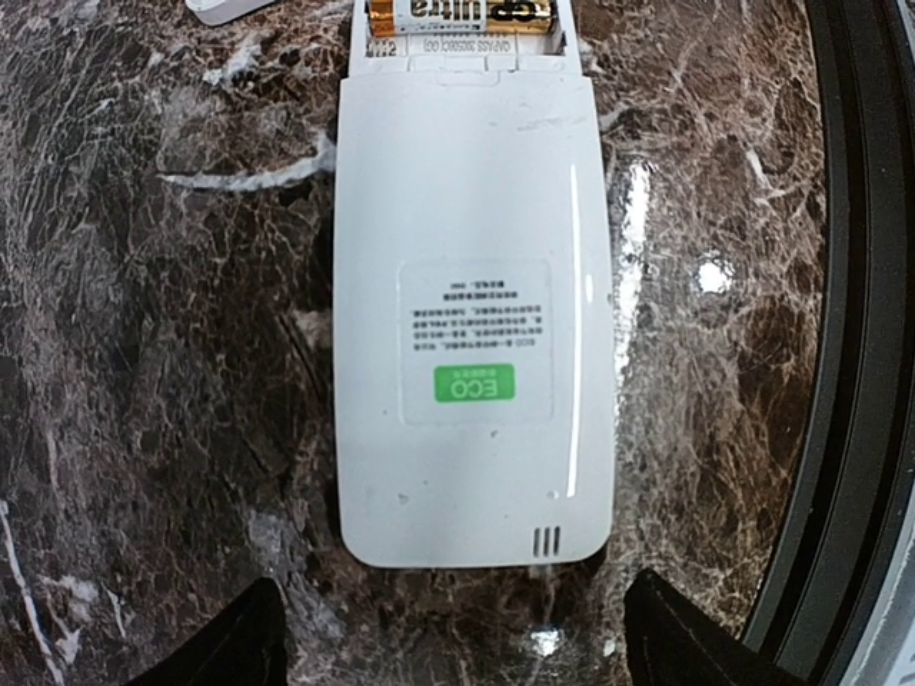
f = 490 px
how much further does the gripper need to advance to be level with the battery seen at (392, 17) Around 5.6 cm forward.
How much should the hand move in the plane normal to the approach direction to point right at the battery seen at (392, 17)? Go 1.5 cm left and 11.7 cm up.
